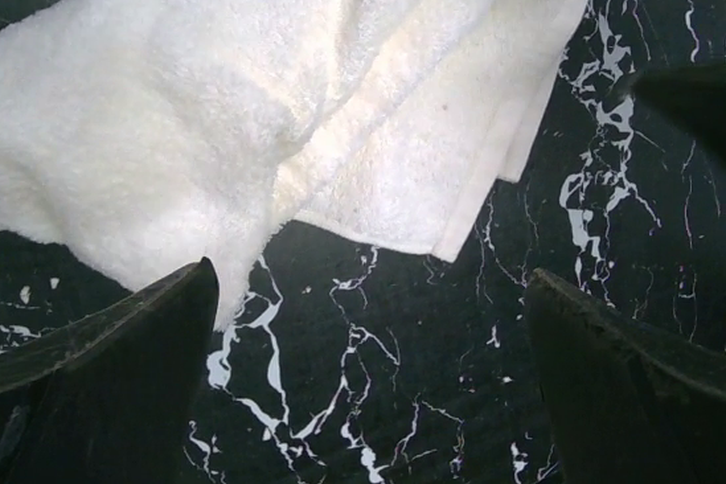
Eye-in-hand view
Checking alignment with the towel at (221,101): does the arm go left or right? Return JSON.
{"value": "left"}
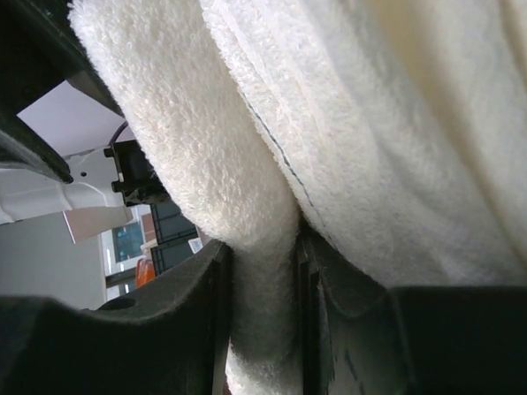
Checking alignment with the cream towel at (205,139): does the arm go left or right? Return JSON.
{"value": "left"}
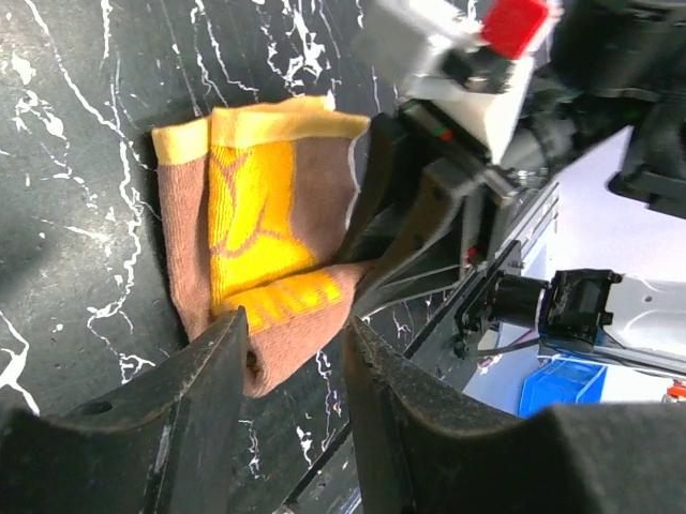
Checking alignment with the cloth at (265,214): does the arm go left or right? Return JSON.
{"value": "left"}
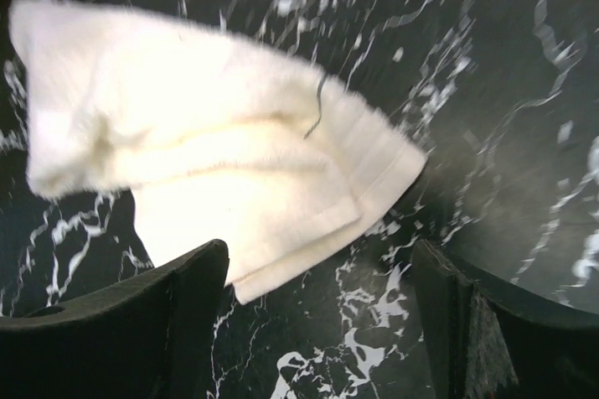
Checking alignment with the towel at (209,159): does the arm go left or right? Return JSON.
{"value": "left"}
